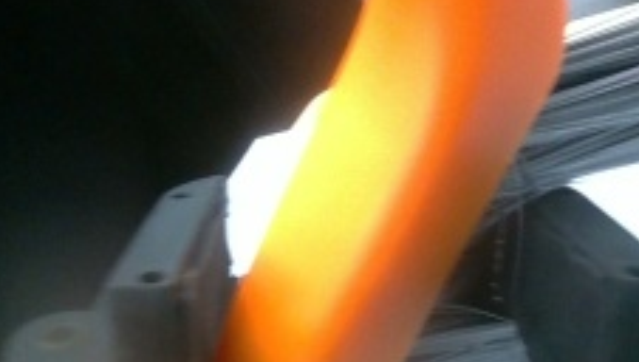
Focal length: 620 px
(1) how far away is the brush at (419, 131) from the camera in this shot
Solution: Its depth is about 7.5 centimetres.
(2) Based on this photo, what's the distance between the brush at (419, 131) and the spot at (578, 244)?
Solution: About 2.6 centimetres apart.
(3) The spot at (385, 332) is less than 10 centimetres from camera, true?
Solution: Yes.
